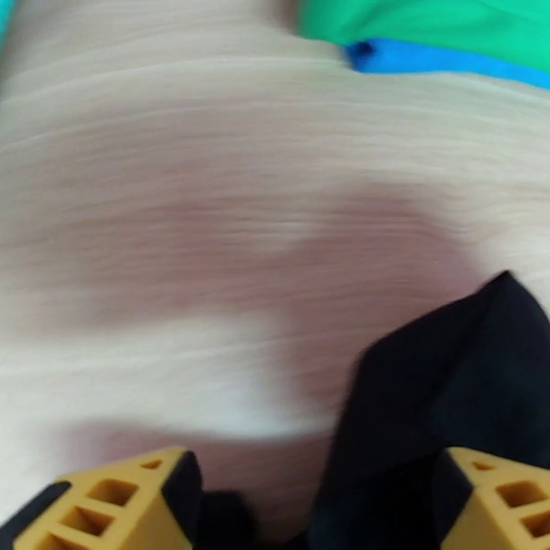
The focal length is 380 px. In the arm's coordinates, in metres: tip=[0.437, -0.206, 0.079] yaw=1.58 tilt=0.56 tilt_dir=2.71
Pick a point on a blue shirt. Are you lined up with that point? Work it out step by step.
Blue shirt: at (452, 60)
Going straight down, the gripper lands at: (274, 398)
Offset right in the image ≈ 0.082 m
Offset up in the image ≈ 0.161 m
Image right, in the arm's axes = (cos(yaw), sin(yaw)) = (cos(1.58), sin(1.58)) = (-0.009, 1.000)
Image up, in the arm's axes = (-sin(yaw), cos(yaw)) = (-1.000, -0.009)
Move = offset right · image right + offset up · image up = 0.082 · (-0.009, 1.000) + 0.161 · (-1.000, -0.009) = (-0.162, 0.081) m
New position = tip + move = (0.437, -0.206) + (-0.162, 0.081) = (0.275, -0.125) m
Distance to move = √((-0.162)² + 0.081²) = 0.181 m
Lined up (within 0.02 m)? 0.181 ≥ 0.02, so no
